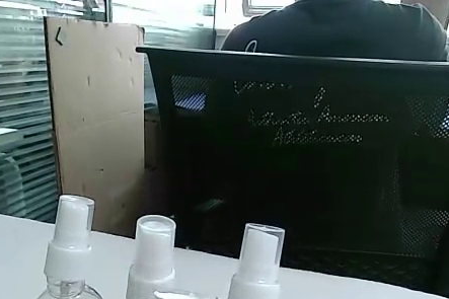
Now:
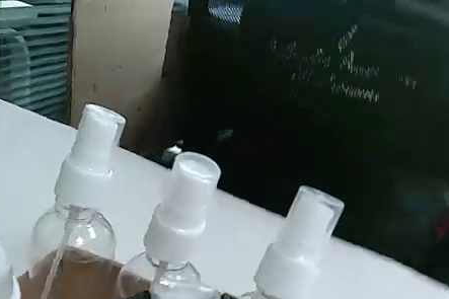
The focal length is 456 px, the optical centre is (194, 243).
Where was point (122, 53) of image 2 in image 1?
[104, 155]
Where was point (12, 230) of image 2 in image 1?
out of view
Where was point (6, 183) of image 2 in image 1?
[10, 285]
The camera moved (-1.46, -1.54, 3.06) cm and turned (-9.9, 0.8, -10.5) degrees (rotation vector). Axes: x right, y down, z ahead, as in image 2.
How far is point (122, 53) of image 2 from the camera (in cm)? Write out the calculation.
Match in image 1: (104, 155)
Lens distortion: small
Corrected for the turn = (104, 155) rotated by (9.9, -0.8, 10.5) degrees = (118, 53)
Parallax in x = 118 − 122 = -4 px, too small to triangulate
Depth ≈ 126.1 cm
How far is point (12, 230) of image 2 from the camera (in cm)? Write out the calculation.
Match in image 1: out of view, so can't triangulate
Depth ≈ 32.9 cm
